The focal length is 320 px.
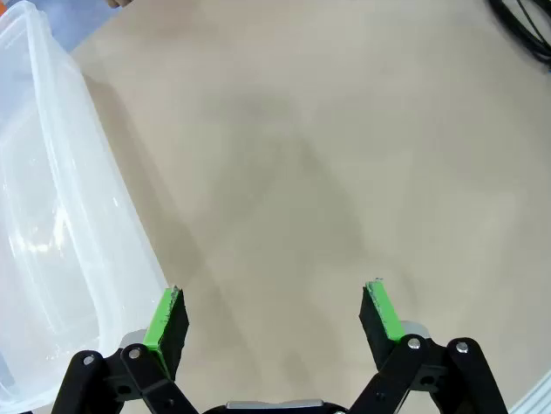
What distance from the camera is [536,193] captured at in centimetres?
22.2

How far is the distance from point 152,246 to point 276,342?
13.0 cm

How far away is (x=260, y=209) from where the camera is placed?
0.810 feet

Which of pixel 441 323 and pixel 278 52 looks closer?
pixel 441 323

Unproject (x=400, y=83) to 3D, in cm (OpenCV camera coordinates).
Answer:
(10.9, -10.8, 24.7)

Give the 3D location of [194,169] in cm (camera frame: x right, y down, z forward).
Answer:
(-6.7, -3.2, 25.7)

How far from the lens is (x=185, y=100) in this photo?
0.266m

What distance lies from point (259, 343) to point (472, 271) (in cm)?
18.4

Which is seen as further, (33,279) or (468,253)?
(33,279)

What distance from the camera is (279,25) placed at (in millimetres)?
266

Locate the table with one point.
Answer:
(327,155)

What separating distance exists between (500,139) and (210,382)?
33.3 cm

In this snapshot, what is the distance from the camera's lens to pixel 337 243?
9.35 inches

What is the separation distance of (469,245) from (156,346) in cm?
23.9

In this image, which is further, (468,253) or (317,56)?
(317,56)

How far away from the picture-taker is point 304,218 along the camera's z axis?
0.795 ft

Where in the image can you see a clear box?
[49,217]

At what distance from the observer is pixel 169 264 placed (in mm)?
250

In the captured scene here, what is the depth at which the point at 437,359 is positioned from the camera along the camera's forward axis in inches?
3.51
